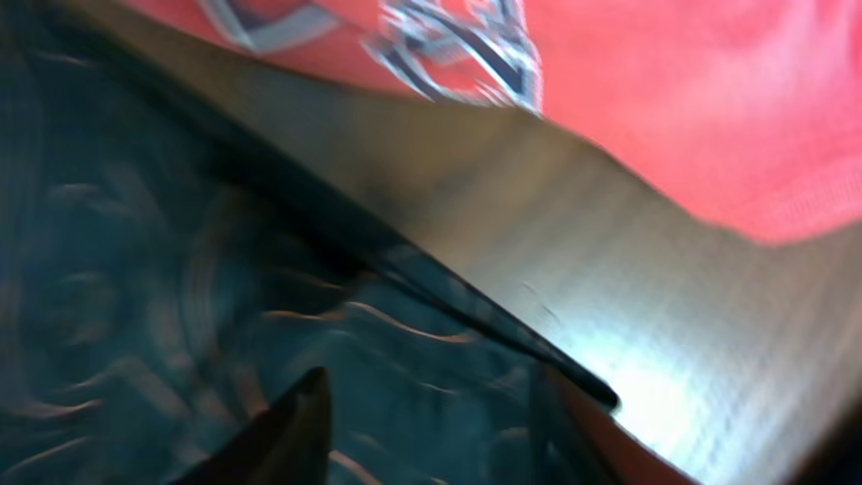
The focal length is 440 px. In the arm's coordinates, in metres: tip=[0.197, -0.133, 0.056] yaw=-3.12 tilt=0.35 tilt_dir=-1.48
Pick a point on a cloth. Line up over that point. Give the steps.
Cloth: pixel (707, 86)
Where the gripper would land: (432, 319)
Error right in the picture ≈ 0.088 m
Error up in the picture ≈ 0.080 m
Picture right, in the arm's axes = (cos(yaw), sin(yaw)) = (cos(-3.12), sin(-3.12)) = (-1.000, -0.022)
Picture up, in the arm's axes = (-sin(yaw), cos(yaw)) = (0.022, -1.000)
Move = error right × picture right + error up × picture up = 0.088 × (-1.000, -0.022) + 0.080 × (0.022, -1.000) = (-0.086, -0.082) m
New position = tip + move = (0.197, -0.133) + (-0.086, -0.082) = (0.111, -0.215) m
Distance to move = √((-0.086)² + (-0.082)²) = 0.119 m
Already lined up (within 0.02 m)? 0.119 ≥ 0.02, so no
